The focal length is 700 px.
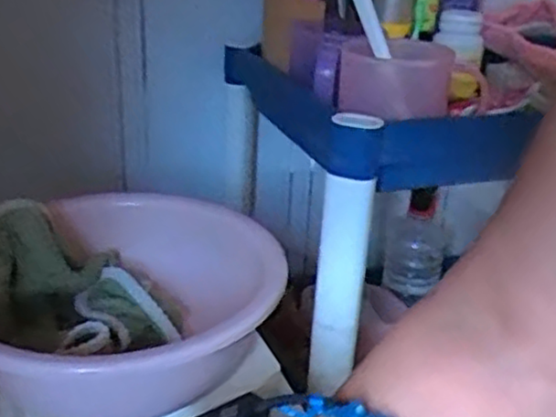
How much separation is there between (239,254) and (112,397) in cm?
16.7

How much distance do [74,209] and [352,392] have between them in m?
0.300

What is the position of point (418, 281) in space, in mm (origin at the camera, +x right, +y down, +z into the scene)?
(170, 88, 848)

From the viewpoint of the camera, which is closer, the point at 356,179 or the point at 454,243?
the point at 356,179

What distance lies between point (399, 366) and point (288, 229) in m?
0.544

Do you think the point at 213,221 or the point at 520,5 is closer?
the point at 213,221

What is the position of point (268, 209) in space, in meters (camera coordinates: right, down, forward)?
(-0.012, 0.002, 0.857)

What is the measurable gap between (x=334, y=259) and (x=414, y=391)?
0.688ft

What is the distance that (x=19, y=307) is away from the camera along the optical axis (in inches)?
18.93

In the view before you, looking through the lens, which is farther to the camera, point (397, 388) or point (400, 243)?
point (400, 243)

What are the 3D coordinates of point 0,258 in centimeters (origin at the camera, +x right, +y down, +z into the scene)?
(-19.4, 3.5, 48.6)

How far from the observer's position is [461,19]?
69.0 centimetres

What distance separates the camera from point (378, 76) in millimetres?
522

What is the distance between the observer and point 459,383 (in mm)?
321

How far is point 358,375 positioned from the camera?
13.62 inches

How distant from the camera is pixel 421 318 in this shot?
341mm

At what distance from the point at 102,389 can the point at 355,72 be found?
0.302 metres

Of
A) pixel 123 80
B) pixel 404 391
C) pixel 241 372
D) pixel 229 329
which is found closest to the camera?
pixel 404 391

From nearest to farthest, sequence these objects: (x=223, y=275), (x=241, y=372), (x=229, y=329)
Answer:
(x=229, y=329), (x=241, y=372), (x=223, y=275)

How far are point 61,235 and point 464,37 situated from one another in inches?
16.81

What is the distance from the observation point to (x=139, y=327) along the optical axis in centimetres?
48.4

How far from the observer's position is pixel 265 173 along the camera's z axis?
0.844 metres

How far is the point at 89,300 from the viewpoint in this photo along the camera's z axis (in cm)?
50.3
